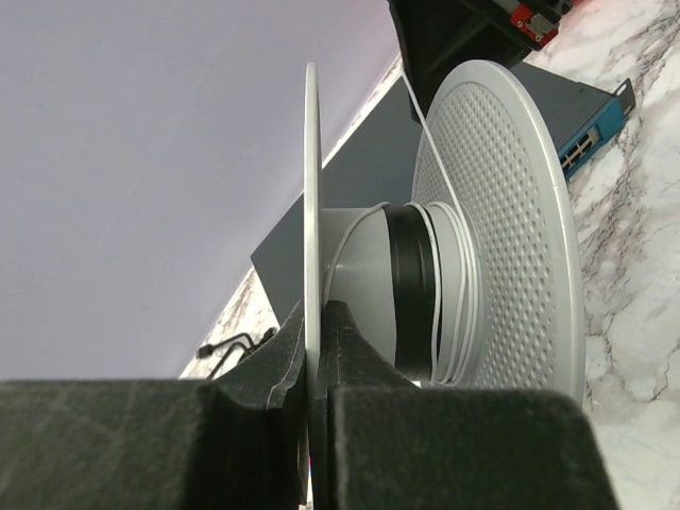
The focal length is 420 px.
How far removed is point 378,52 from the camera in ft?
2.270

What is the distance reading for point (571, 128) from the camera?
398mm

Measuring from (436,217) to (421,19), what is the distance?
100mm

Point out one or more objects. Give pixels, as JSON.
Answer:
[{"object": "white cable", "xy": [464, 299]}]

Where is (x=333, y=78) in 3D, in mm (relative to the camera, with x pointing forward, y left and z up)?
(673, 16, 295)

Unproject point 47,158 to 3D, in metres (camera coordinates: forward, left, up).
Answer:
(0.526, 0.378, 0.129)

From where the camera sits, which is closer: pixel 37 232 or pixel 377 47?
pixel 37 232

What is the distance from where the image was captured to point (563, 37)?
0.494m

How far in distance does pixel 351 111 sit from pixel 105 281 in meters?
0.484

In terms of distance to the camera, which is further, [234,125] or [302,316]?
[234,125]

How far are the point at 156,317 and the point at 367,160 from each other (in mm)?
444

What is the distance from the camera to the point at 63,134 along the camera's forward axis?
1.714 feet

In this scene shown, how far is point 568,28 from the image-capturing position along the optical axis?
0.494m

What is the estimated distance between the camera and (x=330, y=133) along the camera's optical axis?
718 millimetres

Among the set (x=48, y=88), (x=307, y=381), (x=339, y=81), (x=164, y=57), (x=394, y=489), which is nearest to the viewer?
(x=394, y=489)

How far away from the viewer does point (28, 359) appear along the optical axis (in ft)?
2.060

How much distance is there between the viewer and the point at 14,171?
51.4cm

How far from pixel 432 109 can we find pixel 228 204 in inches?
21.09
